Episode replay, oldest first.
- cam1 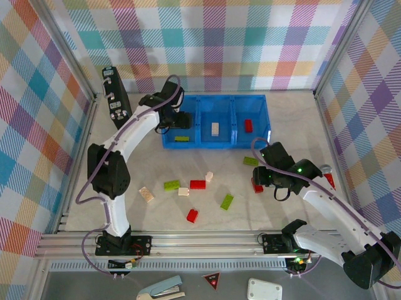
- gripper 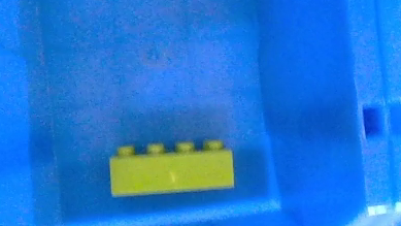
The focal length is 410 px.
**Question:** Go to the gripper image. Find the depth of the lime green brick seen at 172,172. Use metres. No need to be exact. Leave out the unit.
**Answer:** 0.21

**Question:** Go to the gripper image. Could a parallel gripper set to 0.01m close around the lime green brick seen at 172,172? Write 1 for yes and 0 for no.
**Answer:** 0

